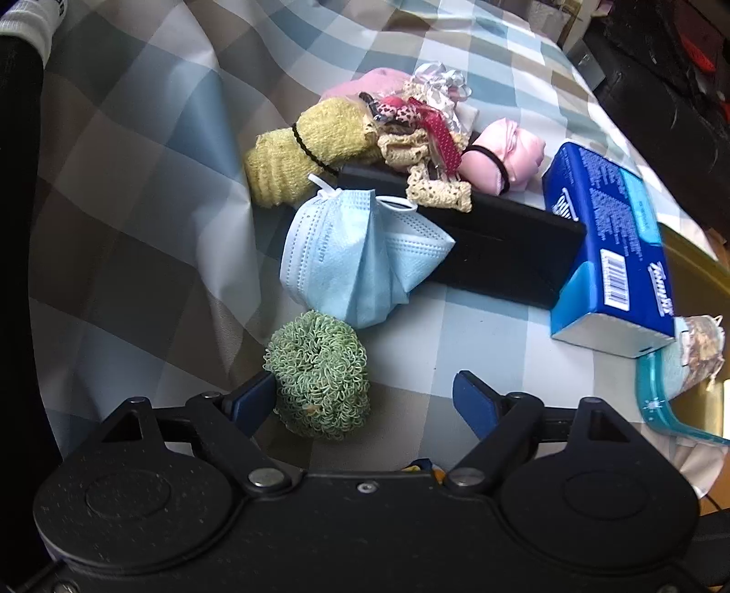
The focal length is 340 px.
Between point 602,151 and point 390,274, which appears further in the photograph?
point 602,151

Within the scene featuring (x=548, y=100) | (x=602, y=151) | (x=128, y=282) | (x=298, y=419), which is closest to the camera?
(x=298, y=419)

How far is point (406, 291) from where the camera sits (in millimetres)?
196

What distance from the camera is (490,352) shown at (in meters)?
0.212

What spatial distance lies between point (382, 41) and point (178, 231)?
1.183 feet

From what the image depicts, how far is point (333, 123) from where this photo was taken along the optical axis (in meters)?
0.192

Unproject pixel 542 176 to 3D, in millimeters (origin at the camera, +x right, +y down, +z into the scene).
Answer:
(165, -114, 277)

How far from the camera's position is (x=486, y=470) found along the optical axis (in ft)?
0.202

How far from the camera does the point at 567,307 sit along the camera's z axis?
198mm

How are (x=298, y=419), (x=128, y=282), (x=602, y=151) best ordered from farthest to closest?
(x=602, y=151) → (x=128, y=282) → (x=298, y=419)

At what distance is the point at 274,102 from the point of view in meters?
0.251

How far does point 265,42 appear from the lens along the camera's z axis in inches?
9.74

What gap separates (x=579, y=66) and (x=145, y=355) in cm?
127.1

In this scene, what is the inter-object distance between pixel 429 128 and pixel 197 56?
0.557ft

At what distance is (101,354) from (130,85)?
182 millimetres

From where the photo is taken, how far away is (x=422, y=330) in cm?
21.5

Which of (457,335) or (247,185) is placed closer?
(247,185)

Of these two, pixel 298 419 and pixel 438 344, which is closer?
pixel 298 419

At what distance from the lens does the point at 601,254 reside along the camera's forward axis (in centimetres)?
17.9

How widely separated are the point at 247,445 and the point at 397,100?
0.199 metres

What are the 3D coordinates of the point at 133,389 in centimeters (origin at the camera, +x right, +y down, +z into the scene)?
(-14.9, 5.8, 17.2)

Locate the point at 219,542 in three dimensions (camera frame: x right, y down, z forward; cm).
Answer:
(-2.5, 4.1, 4.2)

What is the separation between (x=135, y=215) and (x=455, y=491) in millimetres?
223
